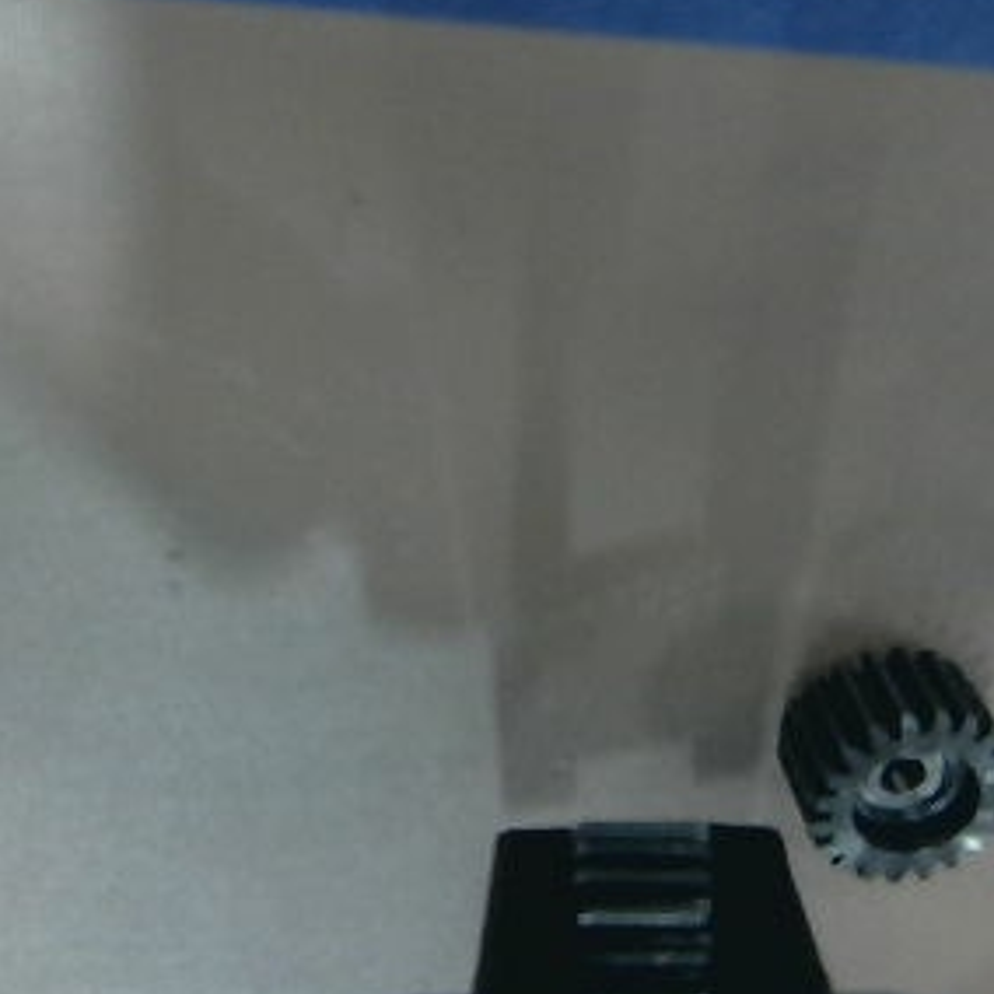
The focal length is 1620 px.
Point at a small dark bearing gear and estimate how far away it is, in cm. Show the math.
Pixel: (894, 750)
Edge pixels: (854, 659), (943, 865)
Apparent span = √((943 − 854)² + (865 − 659)²) = 224 px
Physical span ≈ 2.2 cm
Depth = focal length × physical span ÷ apparent span = 1620 × 2.2 ÷ 224 = 15.9 cm
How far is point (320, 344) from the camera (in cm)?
13.8
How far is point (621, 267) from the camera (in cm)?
13.8
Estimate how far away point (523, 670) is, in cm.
15.6
